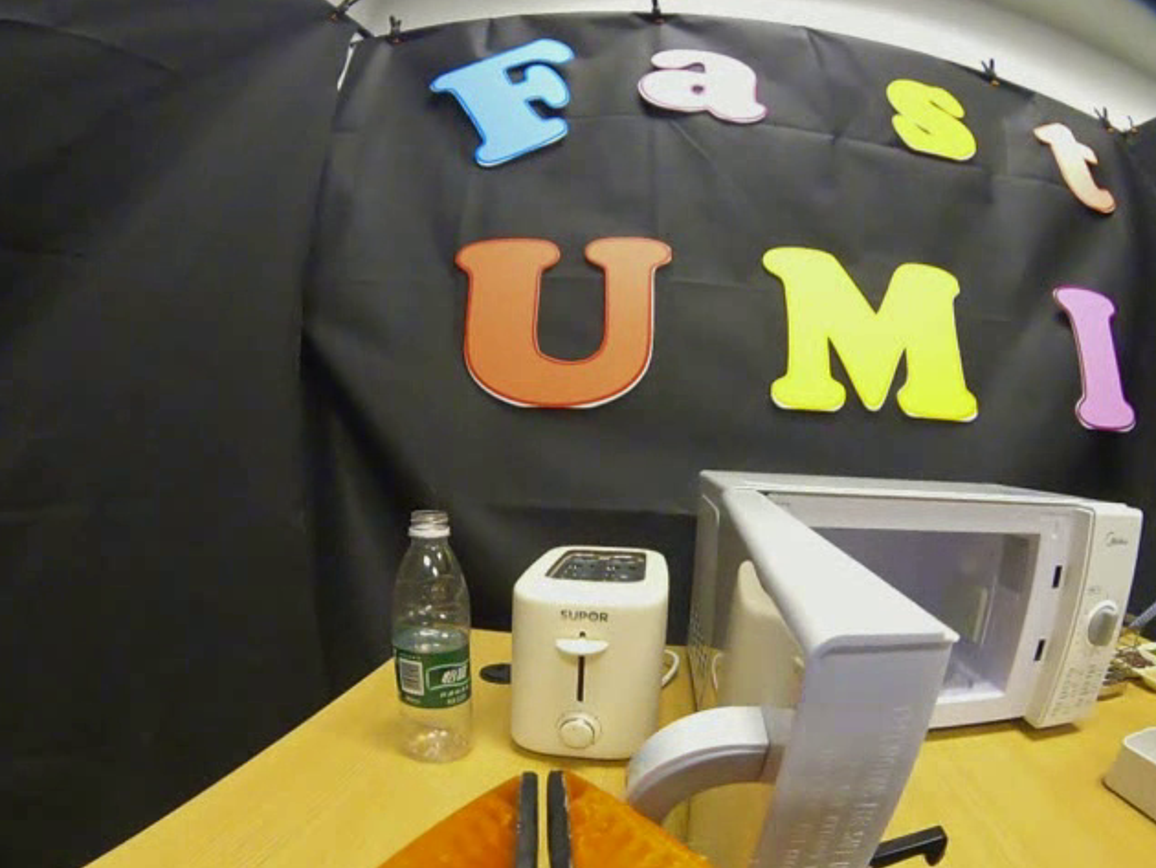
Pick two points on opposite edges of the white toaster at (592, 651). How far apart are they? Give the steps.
Physical size ≈ 11.4 cm
Edges: (512, 646), (664, 656)
Apparent size = √((664 - 512)² + (656 - 646)²) = 152 px
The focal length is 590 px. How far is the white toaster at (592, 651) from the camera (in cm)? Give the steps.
Depth = focal length × physical size / apparent size = 590 × 11.4 / 152 = 44.2 cm
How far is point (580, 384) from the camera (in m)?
0.788
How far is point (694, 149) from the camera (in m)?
0.746
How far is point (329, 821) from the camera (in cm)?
32.1
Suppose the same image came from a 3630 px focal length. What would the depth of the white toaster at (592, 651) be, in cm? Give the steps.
Depth = focal length × physical size / apparent size = 3630 × 11.4 / 152 = 272.2 cm
